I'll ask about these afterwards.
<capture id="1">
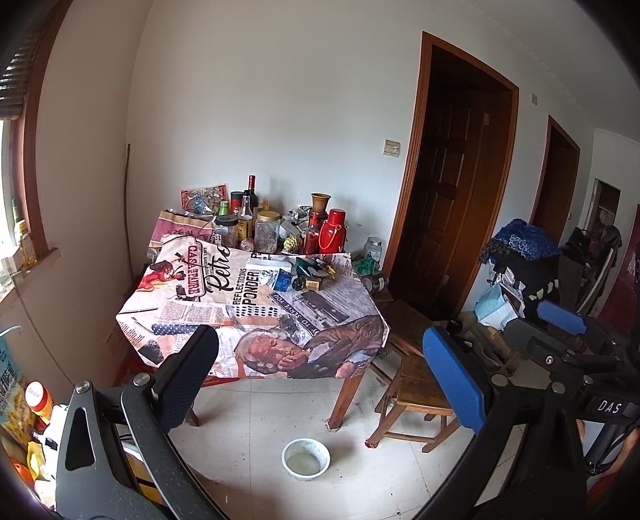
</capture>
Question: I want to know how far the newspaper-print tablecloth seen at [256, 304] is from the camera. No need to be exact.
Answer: 68 cm

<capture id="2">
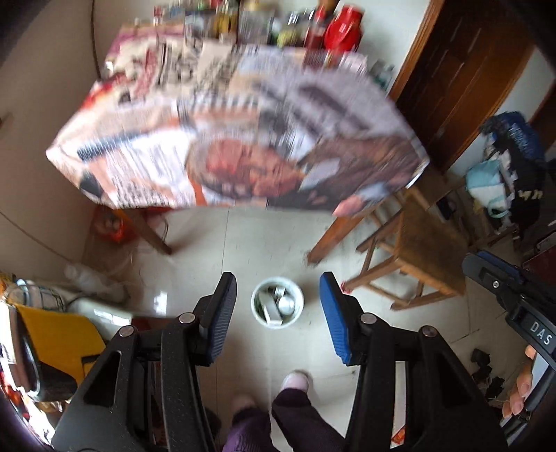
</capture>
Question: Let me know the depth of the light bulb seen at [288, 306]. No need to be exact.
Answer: 77 cm

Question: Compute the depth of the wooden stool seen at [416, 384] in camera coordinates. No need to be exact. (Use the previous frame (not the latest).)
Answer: 78 cm

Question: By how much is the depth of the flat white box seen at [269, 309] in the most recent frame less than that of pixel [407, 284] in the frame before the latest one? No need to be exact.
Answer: 162 cm

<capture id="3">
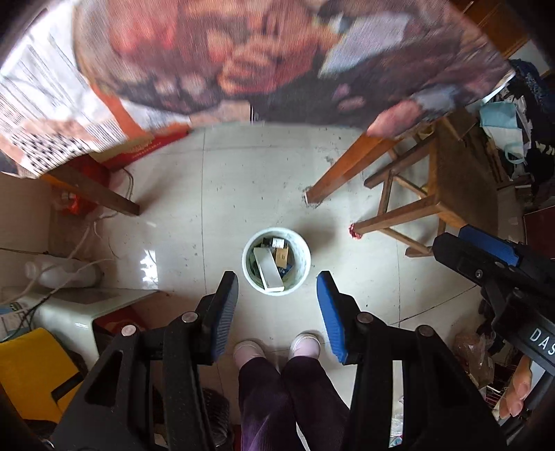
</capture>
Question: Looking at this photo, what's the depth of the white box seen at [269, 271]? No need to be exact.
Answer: 58 cm

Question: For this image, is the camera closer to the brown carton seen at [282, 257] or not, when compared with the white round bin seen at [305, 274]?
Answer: No

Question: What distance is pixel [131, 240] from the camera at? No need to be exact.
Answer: 66 cm

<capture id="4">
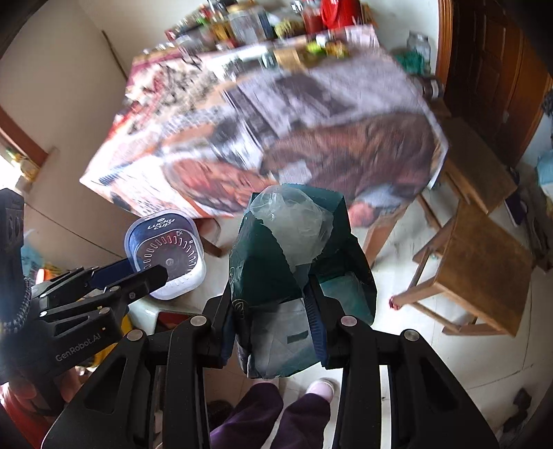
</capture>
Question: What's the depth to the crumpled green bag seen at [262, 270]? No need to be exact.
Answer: 9 cm

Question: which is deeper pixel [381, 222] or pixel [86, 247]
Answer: Pixel [86, 247]

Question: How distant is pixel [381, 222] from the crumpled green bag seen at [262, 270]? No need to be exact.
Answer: 31 cm

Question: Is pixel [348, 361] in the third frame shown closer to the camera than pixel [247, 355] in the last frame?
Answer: Yes

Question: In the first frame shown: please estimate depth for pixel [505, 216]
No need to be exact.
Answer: 147 cm

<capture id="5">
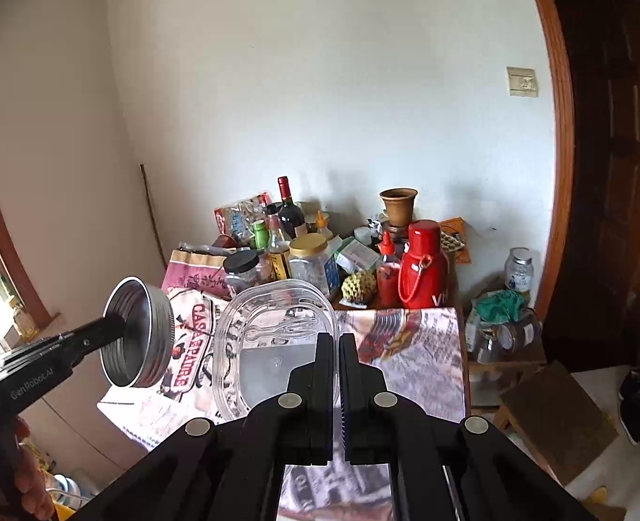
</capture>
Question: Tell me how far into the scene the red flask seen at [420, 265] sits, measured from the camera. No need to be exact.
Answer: 52 cm

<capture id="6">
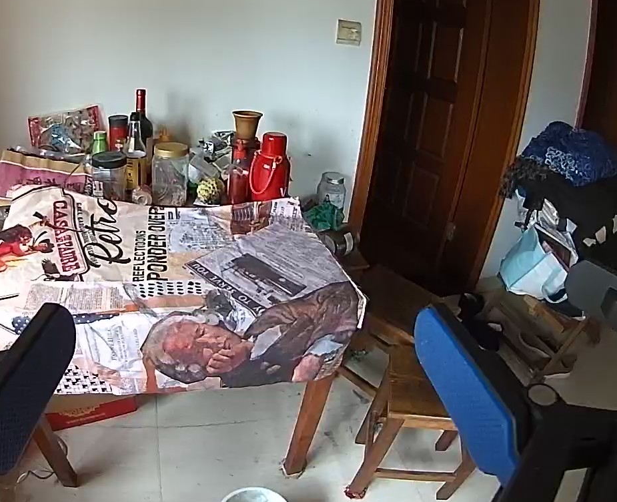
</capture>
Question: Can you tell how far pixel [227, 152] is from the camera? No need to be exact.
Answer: 127 cm

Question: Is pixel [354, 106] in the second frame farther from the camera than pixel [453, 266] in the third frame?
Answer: Yes

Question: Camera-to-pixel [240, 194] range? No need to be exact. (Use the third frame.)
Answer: 75 cm

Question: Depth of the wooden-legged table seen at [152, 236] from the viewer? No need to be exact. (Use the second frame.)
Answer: 72 cm

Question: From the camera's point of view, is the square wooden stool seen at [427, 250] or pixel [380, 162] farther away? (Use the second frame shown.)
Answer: The square wooden stool seen at [427, 250]

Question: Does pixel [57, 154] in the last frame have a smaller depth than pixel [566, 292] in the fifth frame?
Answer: Yes

